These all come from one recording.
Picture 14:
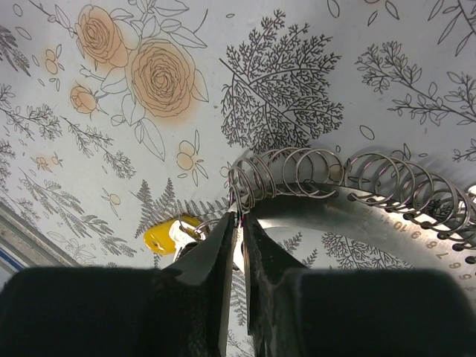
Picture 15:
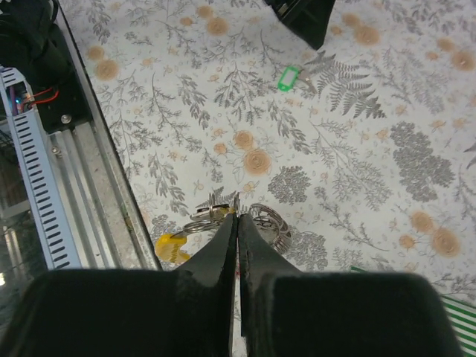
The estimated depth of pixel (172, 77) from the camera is 47.2 centimeters.
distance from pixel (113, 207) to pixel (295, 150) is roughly 27.6 centimeters
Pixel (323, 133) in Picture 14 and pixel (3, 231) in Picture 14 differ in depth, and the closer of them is pixel (323, 133) in Picture 14.
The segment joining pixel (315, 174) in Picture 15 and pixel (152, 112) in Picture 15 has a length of 26.6 centimeters.
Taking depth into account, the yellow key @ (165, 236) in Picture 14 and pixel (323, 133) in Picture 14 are 11.8 centimeters apart.
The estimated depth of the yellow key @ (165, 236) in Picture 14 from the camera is 18.8 centimeters.
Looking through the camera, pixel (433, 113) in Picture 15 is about 46.7 centimeters away.
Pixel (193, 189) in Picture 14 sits 16.9 centimeters from the camera.
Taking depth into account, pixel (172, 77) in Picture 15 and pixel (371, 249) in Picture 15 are 39.8 centimeters apart.
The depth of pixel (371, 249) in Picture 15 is 39.9 centimeters.
